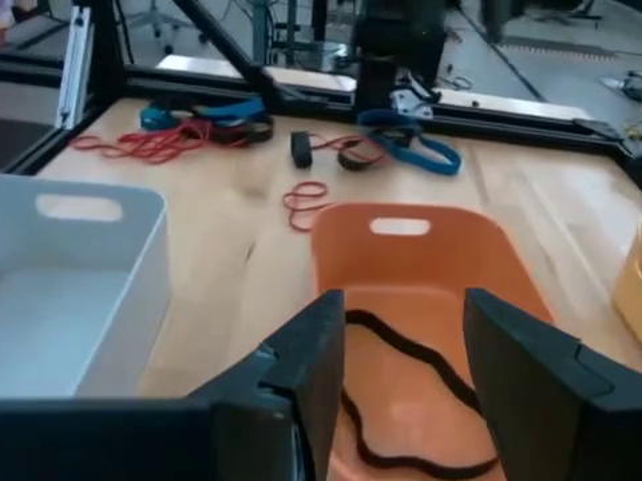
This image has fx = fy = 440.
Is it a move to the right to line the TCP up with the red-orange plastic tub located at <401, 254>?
yes
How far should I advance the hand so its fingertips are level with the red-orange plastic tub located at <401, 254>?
23.1 cm
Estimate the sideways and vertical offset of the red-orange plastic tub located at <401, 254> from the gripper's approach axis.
right 2.5 cm / down 8.1 cm
